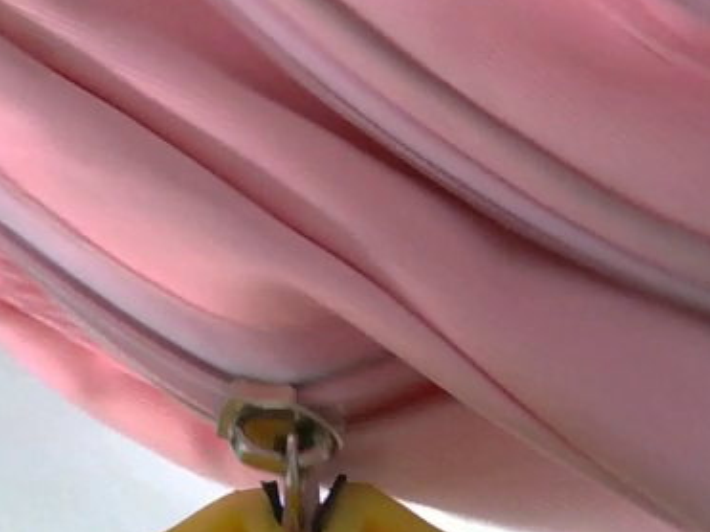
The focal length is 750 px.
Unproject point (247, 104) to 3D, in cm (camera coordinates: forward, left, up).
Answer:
(11.2, 1.6, 2.4)

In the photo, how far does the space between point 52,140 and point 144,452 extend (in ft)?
0.377

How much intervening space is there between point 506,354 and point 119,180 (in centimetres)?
6.3

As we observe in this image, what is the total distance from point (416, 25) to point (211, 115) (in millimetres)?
33

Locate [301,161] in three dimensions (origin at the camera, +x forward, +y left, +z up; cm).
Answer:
(11.2, 0.8, 1.5)

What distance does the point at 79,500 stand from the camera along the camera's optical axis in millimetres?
205

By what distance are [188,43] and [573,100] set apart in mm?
58

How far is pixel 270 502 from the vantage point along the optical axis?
86mm

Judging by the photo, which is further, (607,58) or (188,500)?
(188,500)

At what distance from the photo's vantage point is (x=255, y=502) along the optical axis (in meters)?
0.087

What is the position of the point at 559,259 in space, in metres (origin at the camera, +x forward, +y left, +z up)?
(0.120, -0.032, 0.001)

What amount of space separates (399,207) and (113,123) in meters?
0.044

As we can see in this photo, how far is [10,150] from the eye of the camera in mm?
108

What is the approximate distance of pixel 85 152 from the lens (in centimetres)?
10.7

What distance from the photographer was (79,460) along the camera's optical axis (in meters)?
0.204

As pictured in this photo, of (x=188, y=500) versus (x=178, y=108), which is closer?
(x=178, y=108)

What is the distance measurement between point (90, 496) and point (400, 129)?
0.147 metres

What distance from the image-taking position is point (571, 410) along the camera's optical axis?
0.115 metres

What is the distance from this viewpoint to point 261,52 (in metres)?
0.113

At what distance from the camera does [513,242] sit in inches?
4.67
